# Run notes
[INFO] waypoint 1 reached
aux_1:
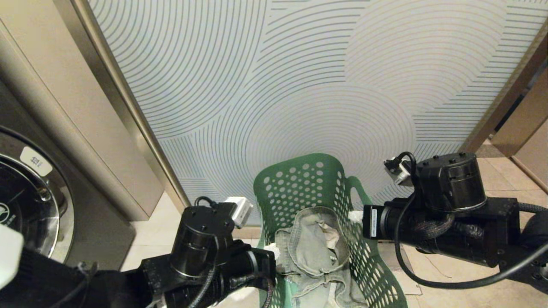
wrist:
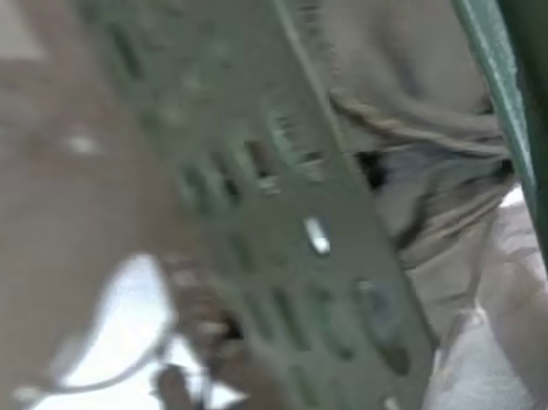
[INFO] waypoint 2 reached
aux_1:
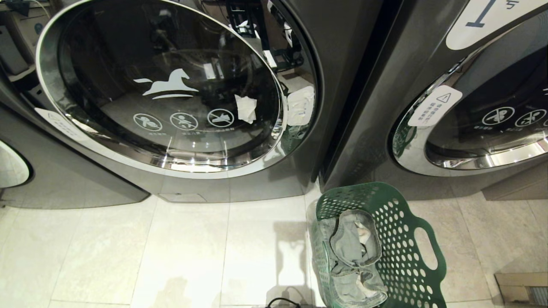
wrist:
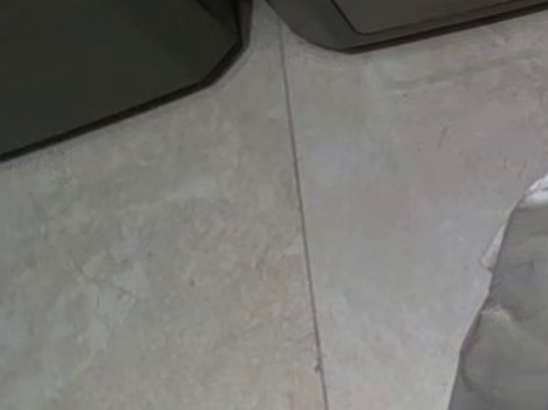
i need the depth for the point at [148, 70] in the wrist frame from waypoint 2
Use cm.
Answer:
80.2 centimetres
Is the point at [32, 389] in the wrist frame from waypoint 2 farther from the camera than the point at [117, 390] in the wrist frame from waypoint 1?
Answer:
Yes
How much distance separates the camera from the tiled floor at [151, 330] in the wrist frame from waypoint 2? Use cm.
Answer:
81.0 centimetres
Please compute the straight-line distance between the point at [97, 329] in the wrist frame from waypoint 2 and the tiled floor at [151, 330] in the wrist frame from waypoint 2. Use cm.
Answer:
5.2 centimetres
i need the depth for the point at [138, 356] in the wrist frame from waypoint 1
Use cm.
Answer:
73.4 centimetres
